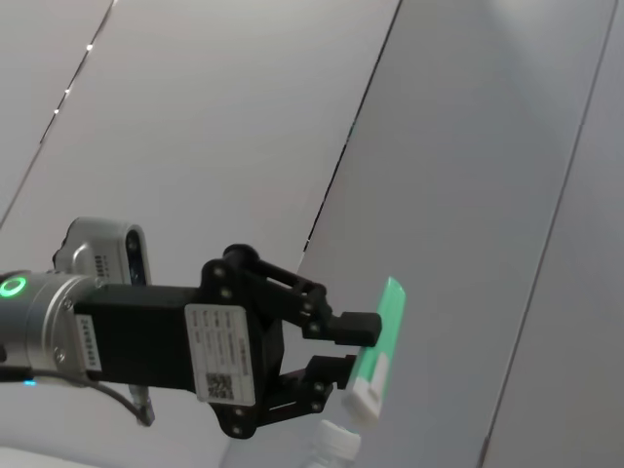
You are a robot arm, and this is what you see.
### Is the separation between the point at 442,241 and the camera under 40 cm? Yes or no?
No

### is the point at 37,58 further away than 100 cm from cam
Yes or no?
No

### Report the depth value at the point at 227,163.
84.6 cm

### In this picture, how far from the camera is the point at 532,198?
65.8 cm

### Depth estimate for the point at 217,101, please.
83.0 cm

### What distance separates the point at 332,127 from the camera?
93.8 cm

